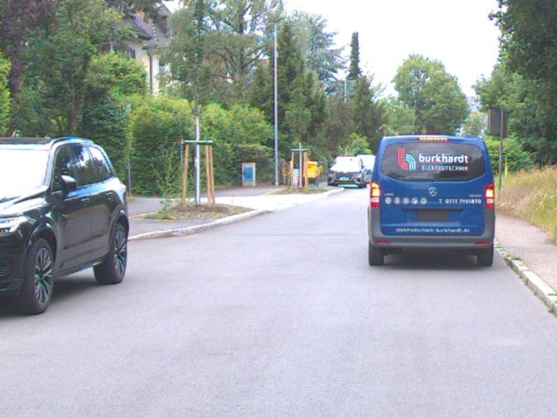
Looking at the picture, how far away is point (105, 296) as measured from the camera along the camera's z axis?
543 inches

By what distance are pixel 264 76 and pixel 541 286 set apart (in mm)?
50825

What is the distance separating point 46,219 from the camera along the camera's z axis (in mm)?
12297

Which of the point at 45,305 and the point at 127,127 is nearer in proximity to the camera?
the point at 45,305

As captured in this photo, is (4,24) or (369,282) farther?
(4,24)

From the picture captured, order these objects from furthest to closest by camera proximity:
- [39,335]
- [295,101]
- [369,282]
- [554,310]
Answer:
[295,101]
[369,282]
[554,310]
[39,335]

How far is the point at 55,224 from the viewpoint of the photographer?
1246 cm

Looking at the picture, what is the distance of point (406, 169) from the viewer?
640 inches

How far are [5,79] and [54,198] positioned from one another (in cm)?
1354

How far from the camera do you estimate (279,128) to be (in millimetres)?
63747

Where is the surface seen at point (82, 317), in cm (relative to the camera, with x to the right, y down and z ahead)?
(-190, 101, 1197)

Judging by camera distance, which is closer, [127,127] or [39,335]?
[39,335]

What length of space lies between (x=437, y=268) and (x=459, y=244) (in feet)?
2.34

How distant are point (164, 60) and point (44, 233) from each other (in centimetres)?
5956

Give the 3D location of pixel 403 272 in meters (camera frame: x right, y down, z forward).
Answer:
(1.74, 0.84, 16.41)

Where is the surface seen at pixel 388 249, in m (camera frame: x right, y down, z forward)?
(1.59, 0.56, 17.05)

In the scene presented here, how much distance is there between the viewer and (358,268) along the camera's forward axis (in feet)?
55.8

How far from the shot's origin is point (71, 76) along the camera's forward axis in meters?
36.2

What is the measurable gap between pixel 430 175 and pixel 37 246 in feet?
19.9

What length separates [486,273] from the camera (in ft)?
52.2

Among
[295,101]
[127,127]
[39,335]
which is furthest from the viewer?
[295,101]

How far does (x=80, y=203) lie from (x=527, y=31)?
2580 centimetres

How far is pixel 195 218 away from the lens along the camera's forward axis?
95.7 feet
